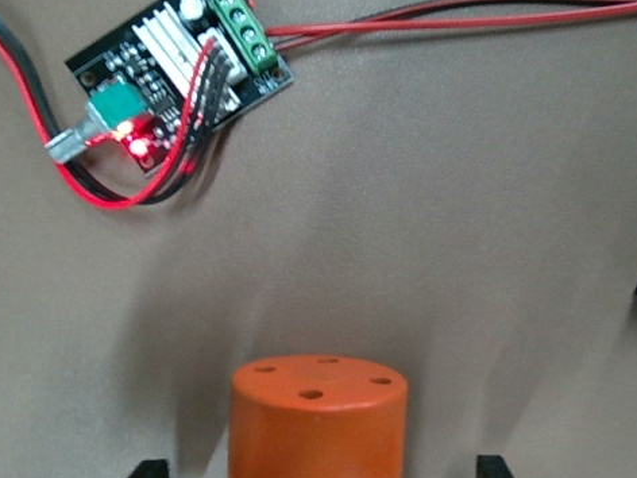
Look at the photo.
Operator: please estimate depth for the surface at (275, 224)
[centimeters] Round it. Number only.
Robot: 16
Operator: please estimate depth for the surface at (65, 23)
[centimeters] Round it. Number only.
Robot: 15
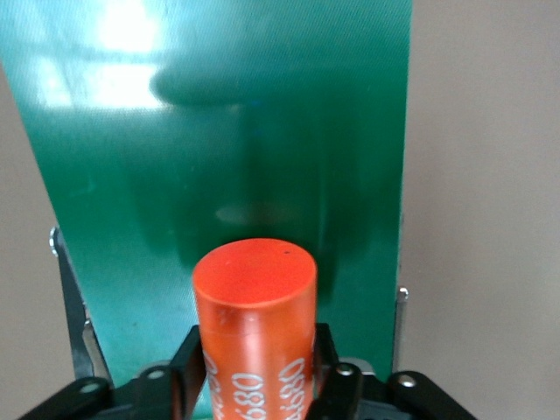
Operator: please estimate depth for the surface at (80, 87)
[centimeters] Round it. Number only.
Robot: 13
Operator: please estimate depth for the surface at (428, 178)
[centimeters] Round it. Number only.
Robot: 22
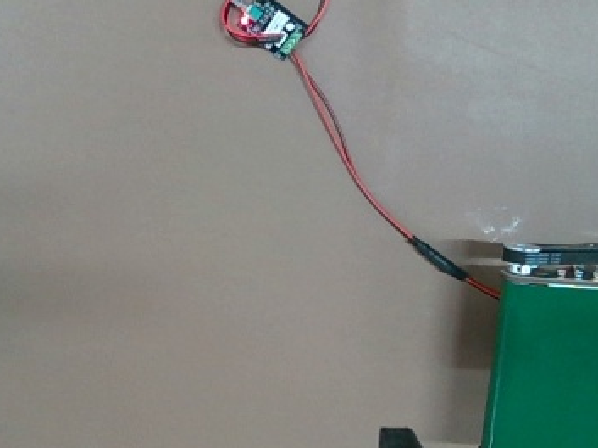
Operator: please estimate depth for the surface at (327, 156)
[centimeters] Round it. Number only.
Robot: 57
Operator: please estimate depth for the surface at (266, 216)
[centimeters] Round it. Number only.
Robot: 57
